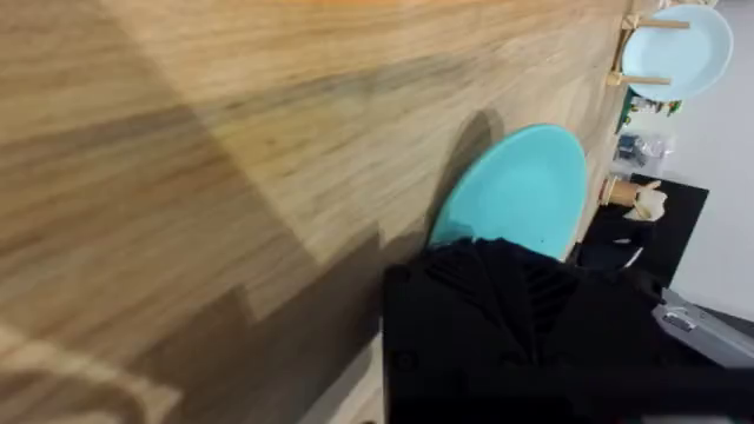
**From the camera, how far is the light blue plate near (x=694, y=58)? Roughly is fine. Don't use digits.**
Fifty-three centimetres

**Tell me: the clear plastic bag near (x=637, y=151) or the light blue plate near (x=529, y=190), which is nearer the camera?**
The light blue plate

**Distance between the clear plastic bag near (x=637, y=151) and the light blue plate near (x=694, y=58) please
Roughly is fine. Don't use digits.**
Two hundred twenty-four centimetres

